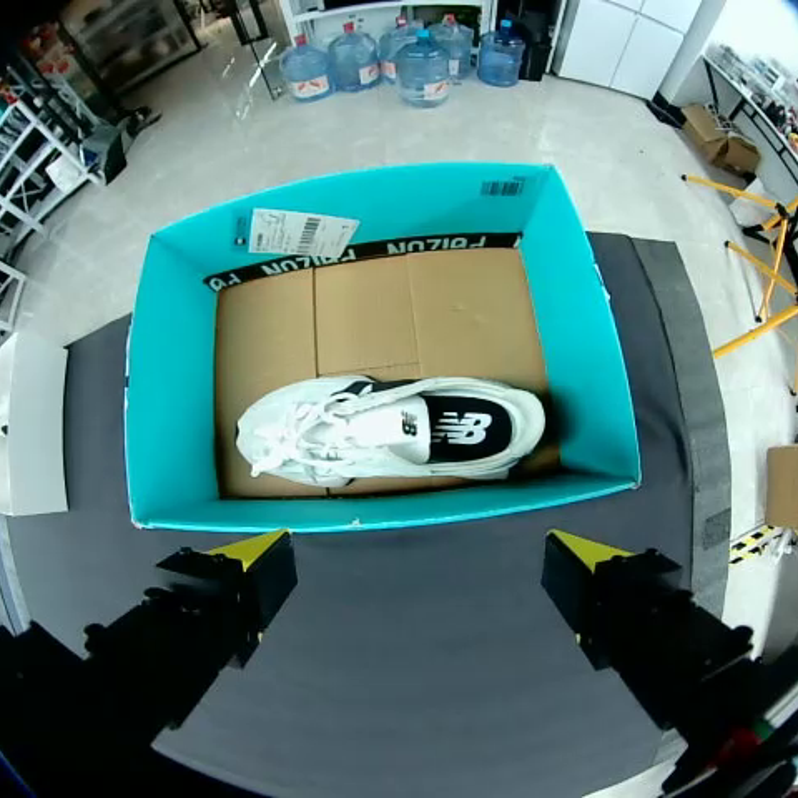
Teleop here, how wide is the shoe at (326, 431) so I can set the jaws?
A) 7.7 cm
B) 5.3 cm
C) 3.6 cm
A) 7.7 cm

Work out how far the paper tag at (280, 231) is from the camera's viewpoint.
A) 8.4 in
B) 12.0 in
B) 12.0 in

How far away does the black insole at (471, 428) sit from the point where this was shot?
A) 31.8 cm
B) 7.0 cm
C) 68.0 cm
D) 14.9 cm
A) 31.8 cm

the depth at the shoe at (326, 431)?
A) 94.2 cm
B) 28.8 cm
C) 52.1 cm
B) 28.8 cm

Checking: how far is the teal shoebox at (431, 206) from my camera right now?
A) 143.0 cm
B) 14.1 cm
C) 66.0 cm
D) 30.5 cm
D) 30.5 cm

